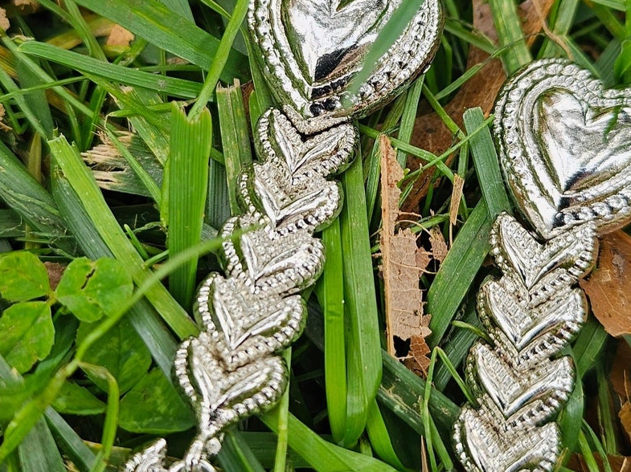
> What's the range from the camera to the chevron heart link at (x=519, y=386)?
13.3 centimeters.
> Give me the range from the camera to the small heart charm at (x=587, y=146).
13.7 centimeters.
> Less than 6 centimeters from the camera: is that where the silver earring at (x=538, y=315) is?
No.
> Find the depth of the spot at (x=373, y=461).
13.0 centimeters.
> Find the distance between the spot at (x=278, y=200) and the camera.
13.3 centimeters.
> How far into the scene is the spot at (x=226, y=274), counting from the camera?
13.2 centimeters.
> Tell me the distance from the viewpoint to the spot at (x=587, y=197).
13.7 centimeters.
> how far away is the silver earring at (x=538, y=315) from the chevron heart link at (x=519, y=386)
0.8 centimeters.
